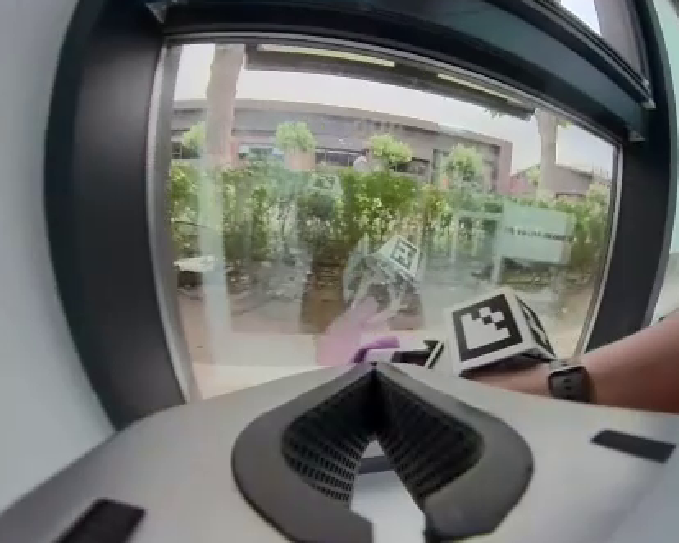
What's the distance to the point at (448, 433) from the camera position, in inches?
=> about 2.5 inches
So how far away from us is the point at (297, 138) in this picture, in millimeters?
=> about 307 millimeters
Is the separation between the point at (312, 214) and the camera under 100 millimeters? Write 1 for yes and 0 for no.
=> 0
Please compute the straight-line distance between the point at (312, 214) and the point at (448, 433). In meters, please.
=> about 0.316 meters
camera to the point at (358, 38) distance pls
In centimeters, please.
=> about 22.2 centimeters
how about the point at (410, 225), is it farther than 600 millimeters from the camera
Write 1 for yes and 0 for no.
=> 0
